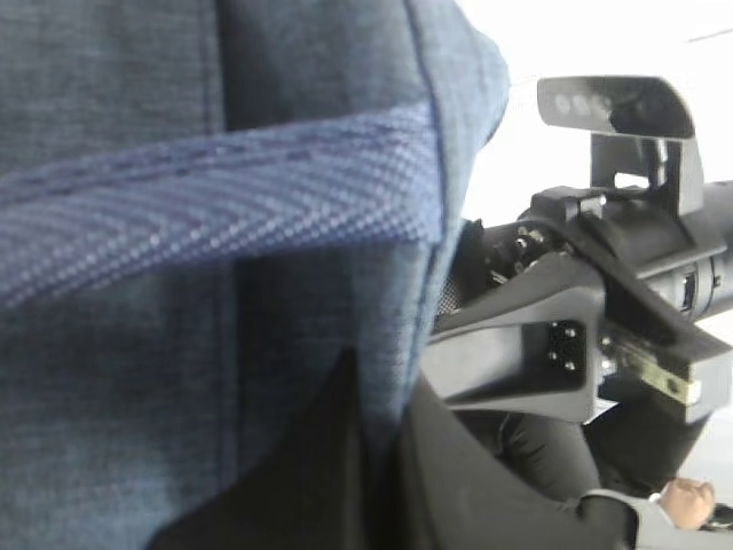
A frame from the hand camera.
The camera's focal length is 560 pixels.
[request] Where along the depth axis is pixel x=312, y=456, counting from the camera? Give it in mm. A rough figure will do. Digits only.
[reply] 78
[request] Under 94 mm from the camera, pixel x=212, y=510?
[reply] yes
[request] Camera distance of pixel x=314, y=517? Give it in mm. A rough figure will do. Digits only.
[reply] 63
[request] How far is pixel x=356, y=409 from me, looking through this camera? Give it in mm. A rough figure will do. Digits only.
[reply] 93
